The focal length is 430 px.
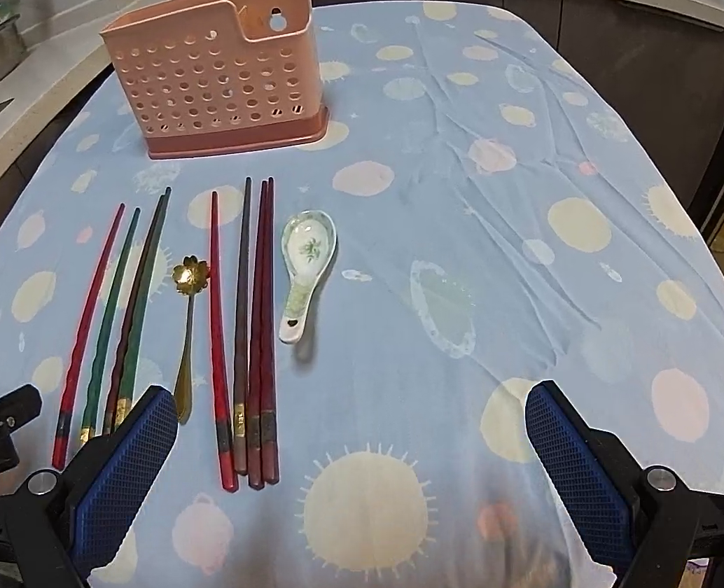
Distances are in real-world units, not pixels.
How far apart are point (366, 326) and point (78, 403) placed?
197 mm

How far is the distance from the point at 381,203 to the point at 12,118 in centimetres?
52.8

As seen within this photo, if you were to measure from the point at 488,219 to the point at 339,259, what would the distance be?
110 mm

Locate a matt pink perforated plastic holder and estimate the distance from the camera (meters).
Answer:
(211, 80), 0.317 meters

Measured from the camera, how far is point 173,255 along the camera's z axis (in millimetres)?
306

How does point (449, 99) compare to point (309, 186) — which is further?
point (449, 99)

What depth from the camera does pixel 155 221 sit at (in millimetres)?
328

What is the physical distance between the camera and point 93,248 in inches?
12.58

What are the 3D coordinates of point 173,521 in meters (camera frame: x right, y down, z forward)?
(-0.099, 0.122, 0.192)

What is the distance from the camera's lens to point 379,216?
1.012ft

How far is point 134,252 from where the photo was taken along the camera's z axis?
0.31 metres

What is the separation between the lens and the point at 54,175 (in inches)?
15.60

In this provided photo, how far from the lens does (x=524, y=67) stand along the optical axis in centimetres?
43.8

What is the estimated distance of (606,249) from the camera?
275 mm

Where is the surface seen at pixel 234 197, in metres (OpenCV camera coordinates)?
(-0.104, -0.079, 0.338)

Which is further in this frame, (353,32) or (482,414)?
(353,32)

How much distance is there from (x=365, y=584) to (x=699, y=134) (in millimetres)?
1178

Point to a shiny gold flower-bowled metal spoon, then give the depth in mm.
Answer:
[186,332], 265 mm

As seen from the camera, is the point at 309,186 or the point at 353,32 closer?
the point at 309,186

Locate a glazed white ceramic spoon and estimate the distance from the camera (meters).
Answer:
(307, 262), 0.289 meters
